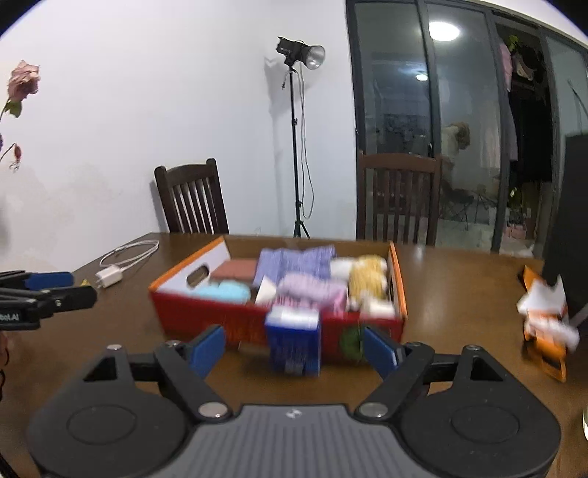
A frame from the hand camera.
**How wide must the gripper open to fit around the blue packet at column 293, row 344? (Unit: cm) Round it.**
5 cm

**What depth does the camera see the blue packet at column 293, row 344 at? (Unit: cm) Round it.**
26 cm

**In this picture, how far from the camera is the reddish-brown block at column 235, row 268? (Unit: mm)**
481 mm

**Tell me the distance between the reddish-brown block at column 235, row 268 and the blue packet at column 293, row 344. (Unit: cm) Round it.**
25 cm

